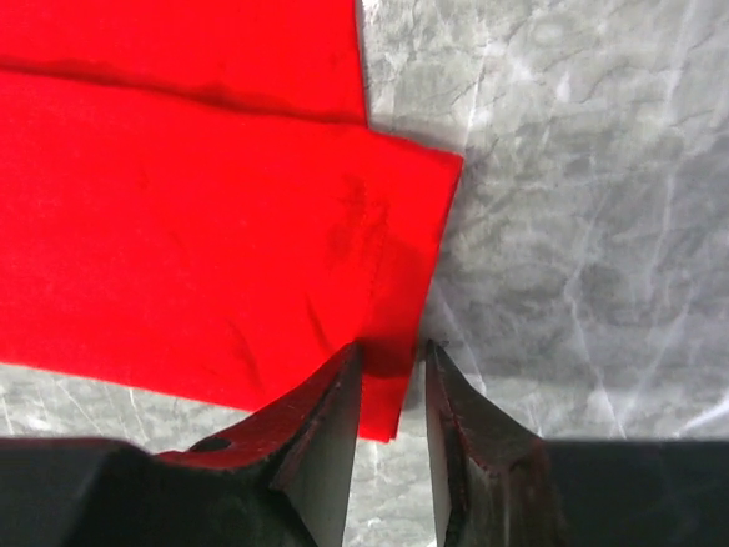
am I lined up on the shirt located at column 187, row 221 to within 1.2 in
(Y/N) N
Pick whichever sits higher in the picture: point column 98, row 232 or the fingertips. point column 98, row 232
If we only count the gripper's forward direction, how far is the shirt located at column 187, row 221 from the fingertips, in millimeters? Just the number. 24
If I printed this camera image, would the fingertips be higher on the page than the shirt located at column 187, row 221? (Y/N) N
